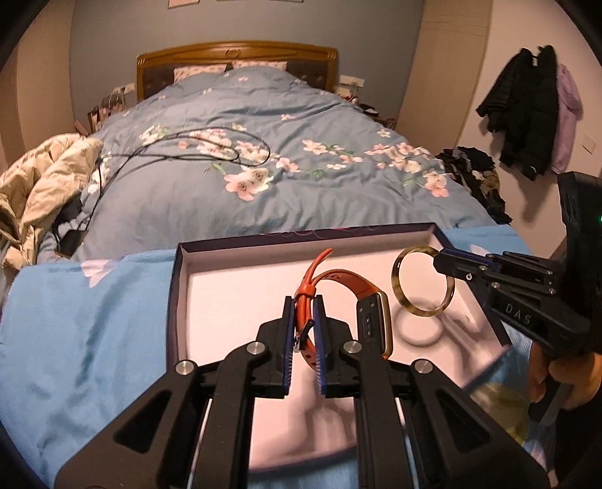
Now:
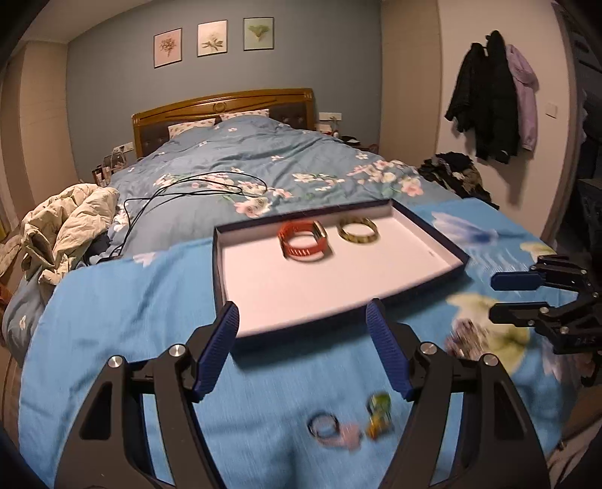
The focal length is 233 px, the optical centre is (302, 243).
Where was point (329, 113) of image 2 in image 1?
[352, 78]
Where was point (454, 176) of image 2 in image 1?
[473, 175]
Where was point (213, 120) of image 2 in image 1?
[223, 67]
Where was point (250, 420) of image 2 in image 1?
out of view
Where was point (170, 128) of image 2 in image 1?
[176, 71]
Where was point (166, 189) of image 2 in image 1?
[148, 147]
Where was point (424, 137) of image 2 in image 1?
[447, 125]
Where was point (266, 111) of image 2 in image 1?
[283, 64]
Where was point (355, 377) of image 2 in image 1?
out of view
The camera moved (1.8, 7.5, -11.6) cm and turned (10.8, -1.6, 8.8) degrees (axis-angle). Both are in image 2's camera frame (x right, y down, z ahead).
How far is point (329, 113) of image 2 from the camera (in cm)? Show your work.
Same point in image 1: (352, 78)
Lens distortion: too large to triangulate
Estimated depth ≈ 218.5 cm
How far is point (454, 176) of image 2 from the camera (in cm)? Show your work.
Same point in image 1: (473, 175)
Lens distortion: too large to triangulate
Estimated depth ≈ 135.2 cm
